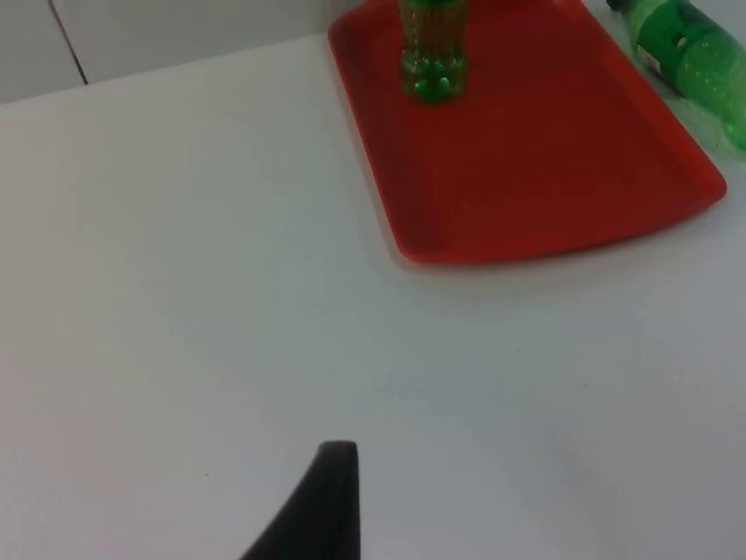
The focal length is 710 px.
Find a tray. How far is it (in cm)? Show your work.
Position in the image: (557, 154)
Opposite edges: (370, 162), (638, 73)
Span in the image = sqrt((638 - 370)**2 + (162 - 73)**2) = 282 px
Actual span ~ 25.9 cm
Distance = focal length * actual span / span in the image = 710 * 25.9 / 282 = 65.2 cm
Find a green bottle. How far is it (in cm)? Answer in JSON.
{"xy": [684, 47], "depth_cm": 60.4}
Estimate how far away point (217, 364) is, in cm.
48.5
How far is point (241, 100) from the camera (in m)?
0.678
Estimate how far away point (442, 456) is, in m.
0.431
